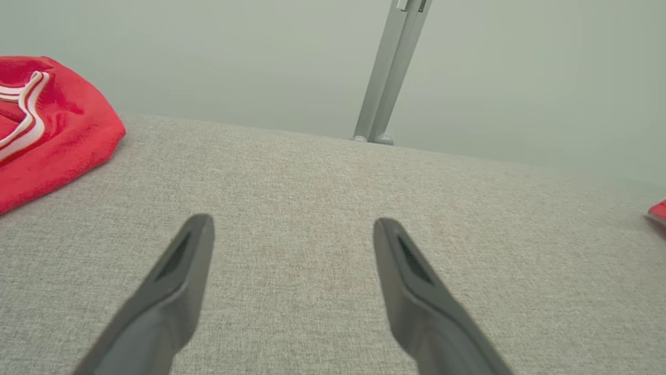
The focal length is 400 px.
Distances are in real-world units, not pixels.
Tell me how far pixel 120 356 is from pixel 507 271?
0.884 ft

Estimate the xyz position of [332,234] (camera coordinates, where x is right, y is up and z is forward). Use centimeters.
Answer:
(-0.1, -3.2, 26.8)

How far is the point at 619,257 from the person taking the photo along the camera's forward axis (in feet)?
1.120

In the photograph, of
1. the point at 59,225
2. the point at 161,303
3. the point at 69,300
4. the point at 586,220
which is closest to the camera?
the point at 161,303

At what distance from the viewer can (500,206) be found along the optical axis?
0.366 m

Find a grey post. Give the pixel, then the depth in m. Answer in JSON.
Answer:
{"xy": [398, 33], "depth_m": 0.681}

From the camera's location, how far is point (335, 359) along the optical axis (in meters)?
0.190

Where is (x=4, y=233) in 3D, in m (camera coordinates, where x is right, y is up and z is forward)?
(-0.184, -0.025, 0.197)

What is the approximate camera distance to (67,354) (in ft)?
0.507

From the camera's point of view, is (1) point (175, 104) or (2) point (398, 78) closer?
(1) point (175, 104)

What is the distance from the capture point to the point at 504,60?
75.1cm

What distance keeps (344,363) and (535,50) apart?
731 mm

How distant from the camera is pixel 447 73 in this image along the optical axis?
0.743 meters

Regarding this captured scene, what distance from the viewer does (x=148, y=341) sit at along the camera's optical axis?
0.063 metres

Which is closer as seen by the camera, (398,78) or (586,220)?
(586,220)

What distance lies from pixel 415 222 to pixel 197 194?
0.160m

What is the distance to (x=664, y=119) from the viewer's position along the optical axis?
2.909ft

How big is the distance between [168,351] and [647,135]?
42.56 inches
